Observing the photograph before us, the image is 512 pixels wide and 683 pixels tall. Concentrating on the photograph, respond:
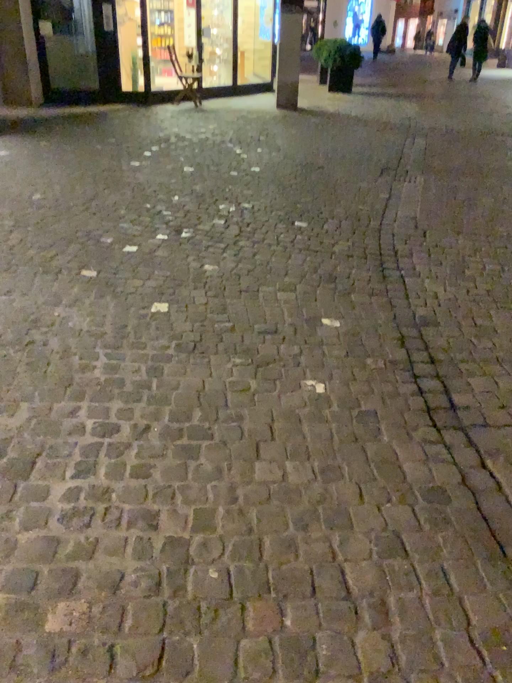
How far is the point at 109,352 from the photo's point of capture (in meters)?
2.42

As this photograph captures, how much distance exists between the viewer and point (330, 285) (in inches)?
127

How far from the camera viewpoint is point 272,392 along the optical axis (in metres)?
2.26

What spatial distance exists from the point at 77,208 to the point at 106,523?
3.07m

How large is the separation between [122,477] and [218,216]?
2770mm

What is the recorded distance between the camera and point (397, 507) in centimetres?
175

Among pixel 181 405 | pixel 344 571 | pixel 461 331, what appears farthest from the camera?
pixel 461 331

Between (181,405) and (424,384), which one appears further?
(424,384)

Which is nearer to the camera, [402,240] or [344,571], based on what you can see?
[344,571]

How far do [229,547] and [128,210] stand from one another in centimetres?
313

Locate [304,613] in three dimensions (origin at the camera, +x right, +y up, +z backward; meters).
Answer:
(0.12, -0.70, -1.40)

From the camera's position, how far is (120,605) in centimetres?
139

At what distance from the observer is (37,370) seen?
7.40ft

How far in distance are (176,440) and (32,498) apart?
19.5 inches

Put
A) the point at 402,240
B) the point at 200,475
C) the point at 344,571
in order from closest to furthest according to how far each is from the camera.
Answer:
the point at 344,571 → the point at 200,475 → the point at 402,240

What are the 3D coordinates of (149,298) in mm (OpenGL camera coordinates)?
(-545, 182, -2908)

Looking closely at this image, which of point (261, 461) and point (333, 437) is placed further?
point (333, 437)

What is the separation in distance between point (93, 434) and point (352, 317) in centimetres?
148

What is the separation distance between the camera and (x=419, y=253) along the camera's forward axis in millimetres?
3771

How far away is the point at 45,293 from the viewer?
2871mm

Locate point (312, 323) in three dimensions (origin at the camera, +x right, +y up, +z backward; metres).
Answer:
(0.28, 0.06, -2.81)

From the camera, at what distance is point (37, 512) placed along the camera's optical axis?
5.33ft

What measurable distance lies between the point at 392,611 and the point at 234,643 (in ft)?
1.35
